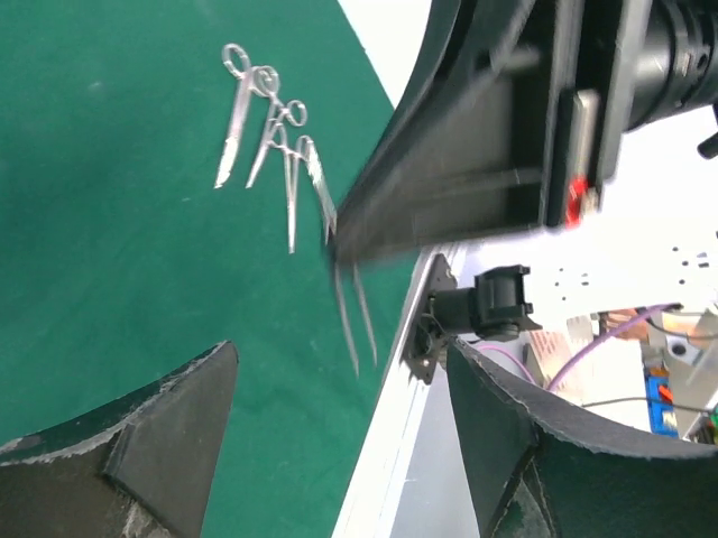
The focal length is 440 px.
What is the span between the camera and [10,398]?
0.21 meters

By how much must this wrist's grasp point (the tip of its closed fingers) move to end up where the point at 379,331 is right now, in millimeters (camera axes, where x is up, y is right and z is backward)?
(-43, 24, -359)

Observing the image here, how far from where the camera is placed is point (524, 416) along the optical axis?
8.3 centimetres

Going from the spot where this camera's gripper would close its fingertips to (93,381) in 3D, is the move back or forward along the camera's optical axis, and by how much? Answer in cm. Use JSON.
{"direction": "forward", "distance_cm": 9.9}

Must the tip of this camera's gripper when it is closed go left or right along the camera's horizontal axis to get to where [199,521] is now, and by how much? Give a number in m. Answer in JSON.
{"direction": "left", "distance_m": 0.035}

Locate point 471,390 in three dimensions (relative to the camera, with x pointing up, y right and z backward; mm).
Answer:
(-32, 28, -117)

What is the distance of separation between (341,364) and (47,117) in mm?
307

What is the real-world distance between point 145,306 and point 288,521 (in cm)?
20.9

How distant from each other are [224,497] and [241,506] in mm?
18

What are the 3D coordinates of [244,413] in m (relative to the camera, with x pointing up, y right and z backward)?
(-0.107, -0.093, -0.331)

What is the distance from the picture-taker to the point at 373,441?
0.47 meters

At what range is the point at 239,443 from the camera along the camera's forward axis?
0.32 meters

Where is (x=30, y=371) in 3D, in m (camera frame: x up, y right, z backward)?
(-0.051, -0.174, -0.224)

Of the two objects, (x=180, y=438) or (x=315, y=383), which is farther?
(x=315, y=383)

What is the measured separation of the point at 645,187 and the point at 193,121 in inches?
26.32

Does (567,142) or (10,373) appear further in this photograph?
(10,373)

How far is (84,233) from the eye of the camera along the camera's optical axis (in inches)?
10.03

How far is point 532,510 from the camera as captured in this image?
78mm

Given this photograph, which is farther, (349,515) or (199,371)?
(349,515)

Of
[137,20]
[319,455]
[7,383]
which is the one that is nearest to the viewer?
[7,383]

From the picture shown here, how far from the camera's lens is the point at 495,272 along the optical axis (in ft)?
1.78

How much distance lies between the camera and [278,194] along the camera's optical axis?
0.40 meters

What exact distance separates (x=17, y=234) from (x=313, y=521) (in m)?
0.31

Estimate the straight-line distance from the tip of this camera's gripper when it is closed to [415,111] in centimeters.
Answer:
8.6

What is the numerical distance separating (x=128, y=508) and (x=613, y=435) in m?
0.08

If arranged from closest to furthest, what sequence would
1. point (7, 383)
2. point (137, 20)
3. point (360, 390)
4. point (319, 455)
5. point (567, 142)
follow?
point (567, 142) → point (7, 383) → point (137, 20) → point (319, 455) → point (360, 390)

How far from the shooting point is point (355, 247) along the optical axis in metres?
0.15
